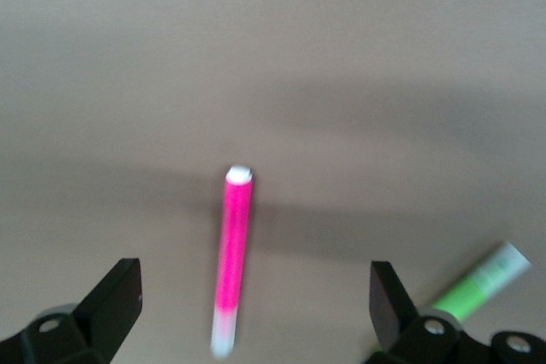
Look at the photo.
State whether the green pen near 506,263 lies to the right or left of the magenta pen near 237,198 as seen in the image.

Right

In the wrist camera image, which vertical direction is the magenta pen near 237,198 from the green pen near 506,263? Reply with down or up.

Up

